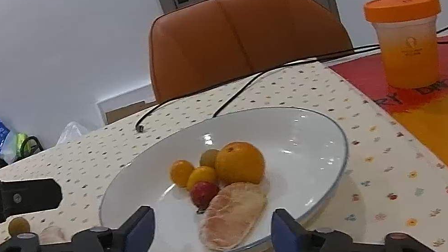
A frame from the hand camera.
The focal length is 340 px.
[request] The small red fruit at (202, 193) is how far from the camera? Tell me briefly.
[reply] That's 10.5 inches.
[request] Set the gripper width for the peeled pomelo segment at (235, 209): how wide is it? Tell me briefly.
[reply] About 1.4 inches across.
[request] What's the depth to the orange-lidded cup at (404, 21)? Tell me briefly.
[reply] It's 12.7 inches away.
